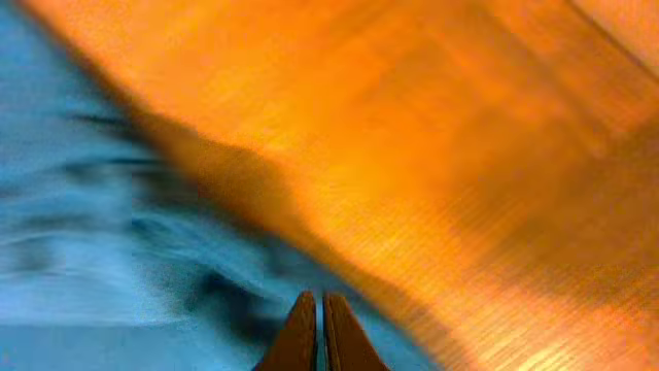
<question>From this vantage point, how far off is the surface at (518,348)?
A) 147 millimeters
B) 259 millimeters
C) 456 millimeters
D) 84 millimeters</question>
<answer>A</answer>
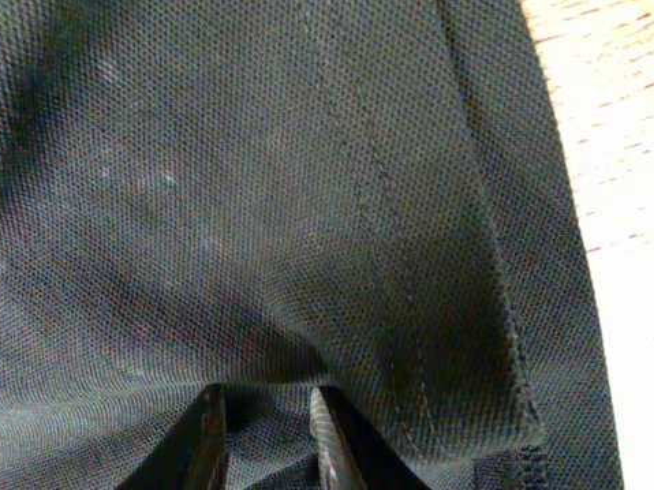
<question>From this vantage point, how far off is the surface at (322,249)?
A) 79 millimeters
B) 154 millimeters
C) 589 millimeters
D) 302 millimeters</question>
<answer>A</answer>
